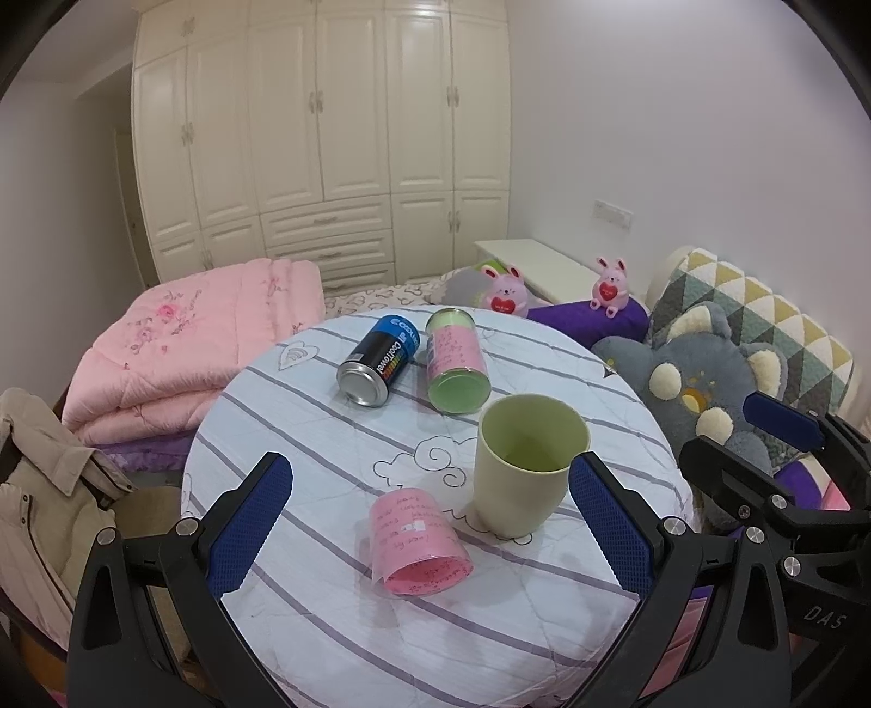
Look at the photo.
If a cord tied at the lens exactly reached the pink paper-wrapped cup @ column 417, row 545, would it be too short for the pink-labelled green canister @ column 455, row 362?
yes
To get the pink paper-wrapped cup @ column 417, row 545 sharp after focusing on the pink-labelled green canister @ column 455, row 362, would the focus have to move farther out?
no
